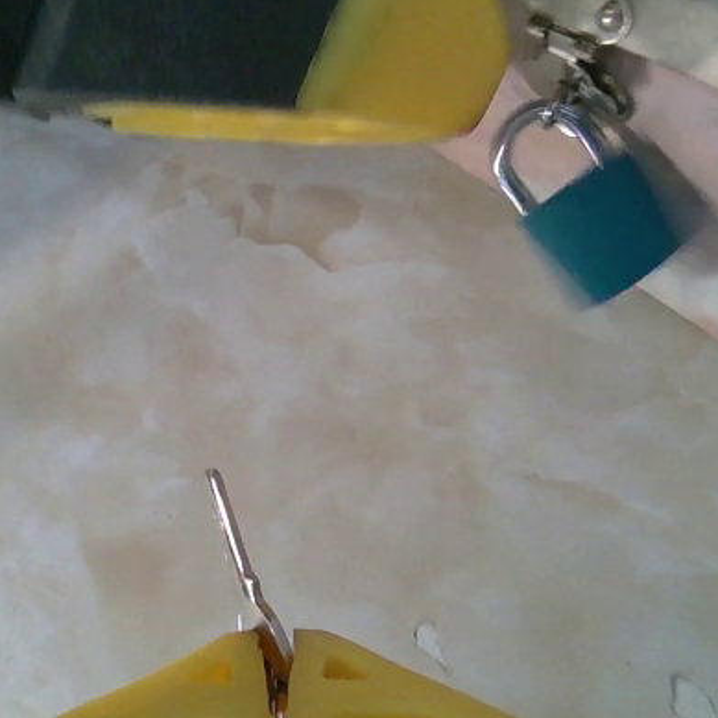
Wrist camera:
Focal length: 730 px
| the blue padlock span | 4.1 cm |
